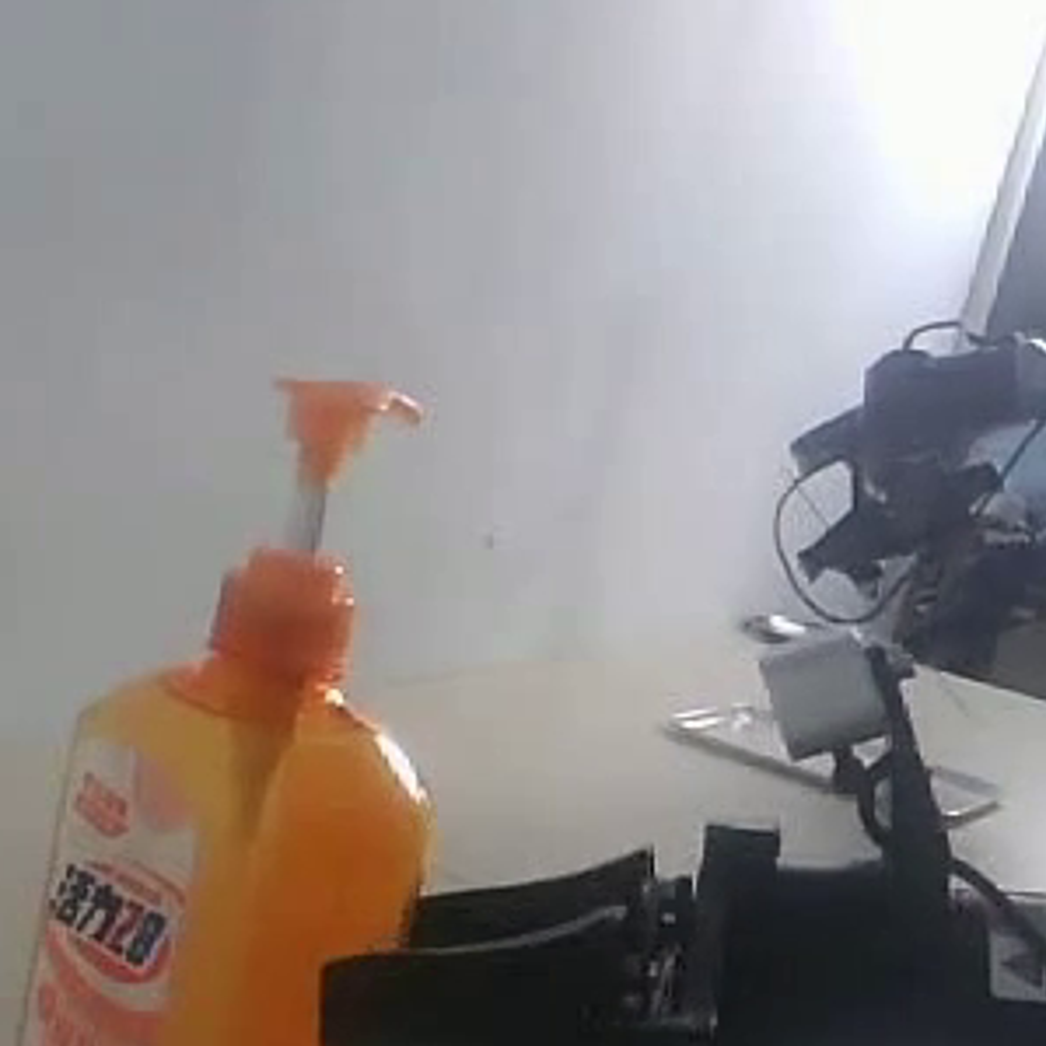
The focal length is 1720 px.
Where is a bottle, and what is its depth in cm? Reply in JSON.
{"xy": [246, 820], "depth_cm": 35.4}
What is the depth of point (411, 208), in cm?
113.5
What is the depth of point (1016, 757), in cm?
152.7
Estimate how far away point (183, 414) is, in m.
1.024
